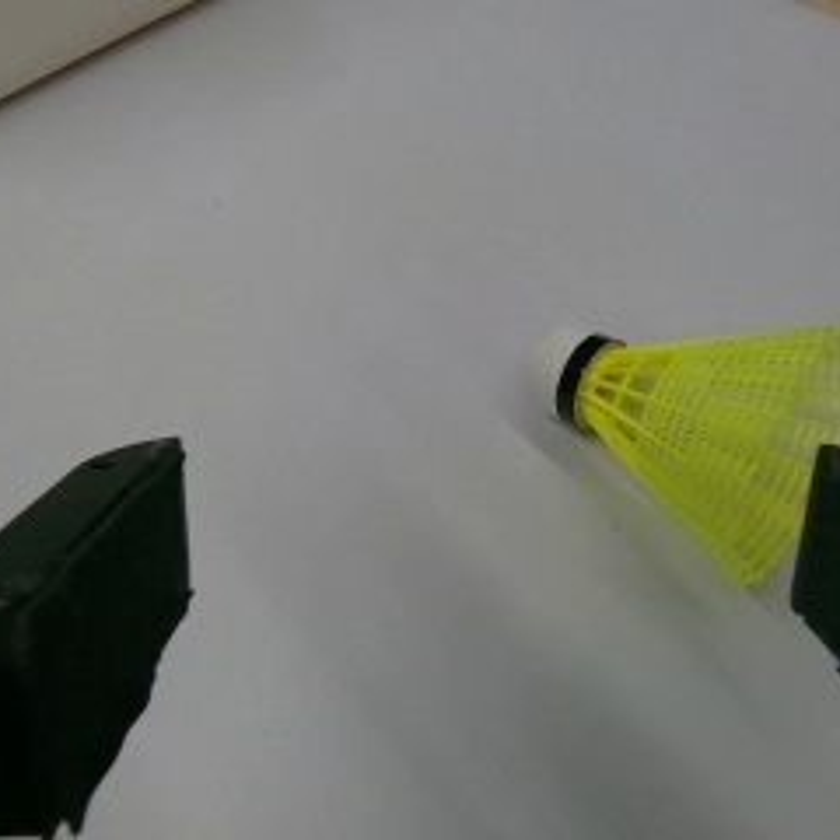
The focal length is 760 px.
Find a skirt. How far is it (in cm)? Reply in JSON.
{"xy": [726, 428], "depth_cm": 16.0}
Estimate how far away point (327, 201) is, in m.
0.280
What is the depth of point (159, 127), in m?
0.316
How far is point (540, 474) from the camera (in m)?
0.210
